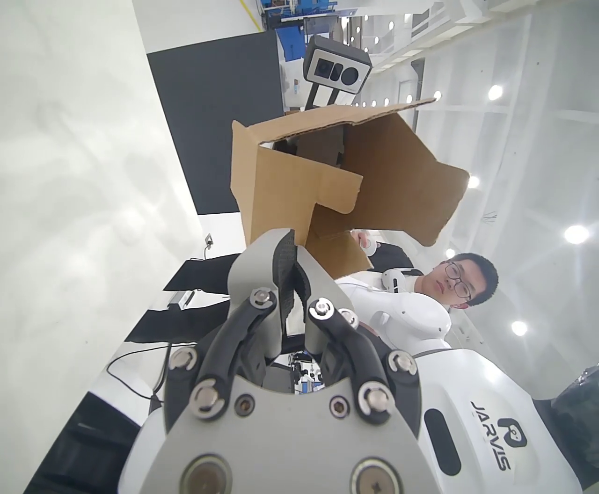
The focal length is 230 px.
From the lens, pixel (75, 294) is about 0.286 m away.
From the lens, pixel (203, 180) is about 1.123 m away.
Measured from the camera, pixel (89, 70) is 0.306 m away.
